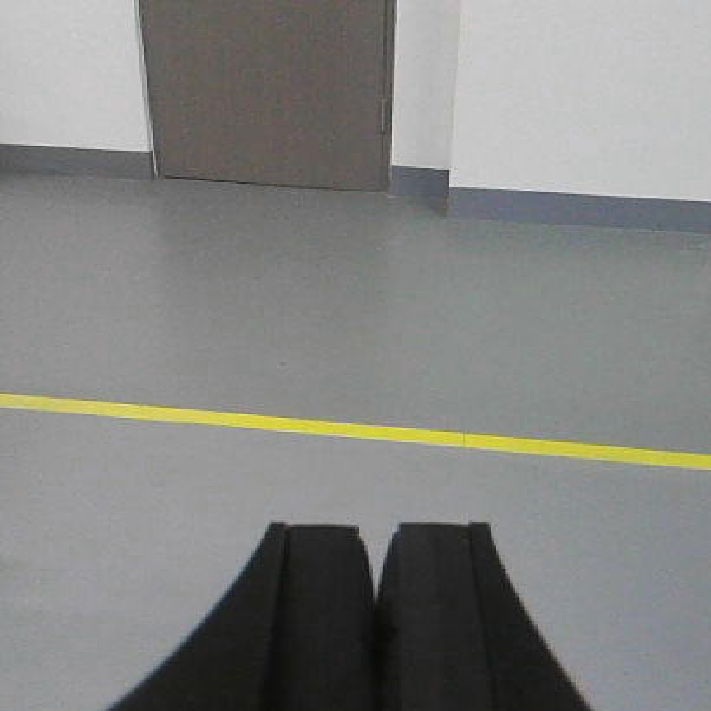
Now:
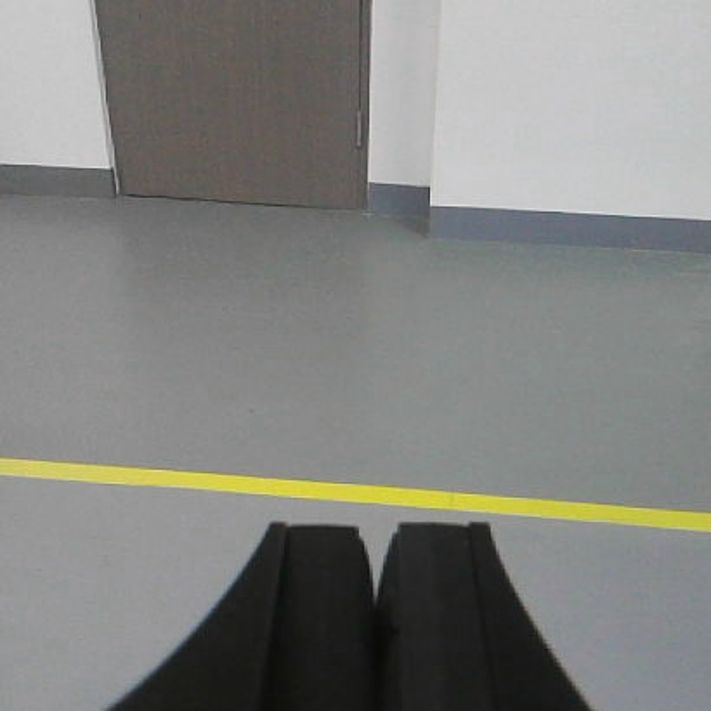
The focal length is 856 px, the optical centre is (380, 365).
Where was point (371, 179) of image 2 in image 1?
[394, 162]
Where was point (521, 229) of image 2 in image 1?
[535, 210]
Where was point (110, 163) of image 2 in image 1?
[149, 147]
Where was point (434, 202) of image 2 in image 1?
[453, 183]
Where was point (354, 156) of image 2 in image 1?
[378, 141]
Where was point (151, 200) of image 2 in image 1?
[187, 181]
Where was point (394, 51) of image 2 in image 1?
[417, 41]
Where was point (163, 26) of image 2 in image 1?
[202, 18]
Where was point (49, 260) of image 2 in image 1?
[95, 234]
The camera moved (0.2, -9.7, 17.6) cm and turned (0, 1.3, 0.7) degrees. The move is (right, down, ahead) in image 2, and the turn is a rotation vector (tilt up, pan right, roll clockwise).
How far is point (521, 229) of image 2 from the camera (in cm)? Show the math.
Match in image 1: (535, 210)
Lens distortion: small
Without the rotation = (535, 210) rotated by (0, -1.3, -0.7) degrees = (513, 209)
Parallax in y = 209 − 229 = -20 px
Pixels from centre = 209 − 365 = -156 px
Depth = (focal length × move down − pixels from centre × move ahead) ÷ parallax = (856 × (-9.7) − (-156) × 17.6) ÷ (-20) = (-8303.2 − (-2745.6)) ÷ (-20) = -5557.6 ÷ (-20) = 277.9 cm
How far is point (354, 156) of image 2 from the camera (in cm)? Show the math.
Match in image 1: (378, 141)
Lens distortion: small
Without the rotation = (378, 141) rotated by (0, -1.3, -0.7) degrees = (356, 141)
Parallax in y = 141 − 156 = -15 px
Pixels from centre = 141 − 365 = -224 px
Depth = (focal length × move down − pixels from centre × move ahead) ÷ parallax = (856 × (-9.7) − (-224) × 17.6) ÷ (-15) = (-8303.2 − (-3942.4)) ÷ (-15) = -4360.8 ÷ (-15) = 290.7 cm
